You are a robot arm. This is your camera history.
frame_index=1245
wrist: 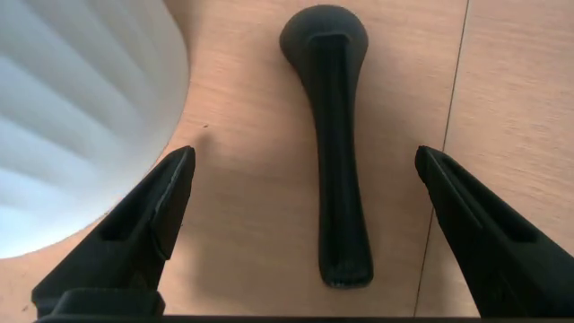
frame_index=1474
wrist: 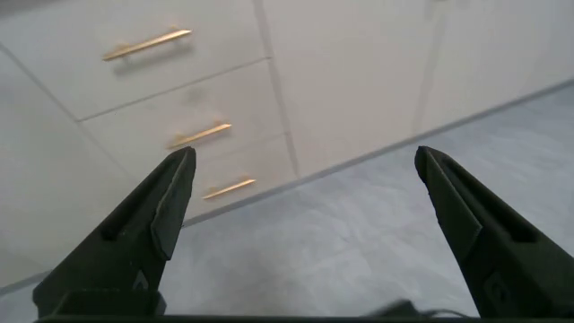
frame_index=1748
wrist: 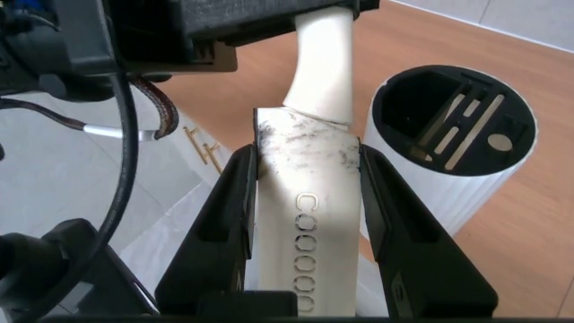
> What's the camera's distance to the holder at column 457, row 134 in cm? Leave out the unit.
26.2
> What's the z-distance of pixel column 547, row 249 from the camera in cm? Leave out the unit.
36.0
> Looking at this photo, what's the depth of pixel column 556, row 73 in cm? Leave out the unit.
53.1
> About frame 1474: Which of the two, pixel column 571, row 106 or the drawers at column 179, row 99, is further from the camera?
pixel column 571, row 106
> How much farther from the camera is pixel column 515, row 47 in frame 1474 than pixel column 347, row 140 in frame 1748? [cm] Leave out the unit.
71.8
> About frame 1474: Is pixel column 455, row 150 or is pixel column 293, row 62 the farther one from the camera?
pixel column 455, row 150
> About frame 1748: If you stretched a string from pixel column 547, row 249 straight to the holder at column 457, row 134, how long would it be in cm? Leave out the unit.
23.8
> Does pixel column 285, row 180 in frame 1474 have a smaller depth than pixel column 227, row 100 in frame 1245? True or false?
False
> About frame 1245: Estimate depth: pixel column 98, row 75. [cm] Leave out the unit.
10.6
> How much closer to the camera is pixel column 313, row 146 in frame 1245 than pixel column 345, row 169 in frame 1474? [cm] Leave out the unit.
86.3
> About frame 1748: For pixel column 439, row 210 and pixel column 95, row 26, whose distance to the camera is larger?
pixel column 439, row 210
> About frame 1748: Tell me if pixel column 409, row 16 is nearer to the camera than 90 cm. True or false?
True
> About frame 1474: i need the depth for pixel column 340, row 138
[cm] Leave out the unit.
90.6
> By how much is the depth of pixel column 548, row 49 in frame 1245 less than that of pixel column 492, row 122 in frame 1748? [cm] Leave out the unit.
10.0
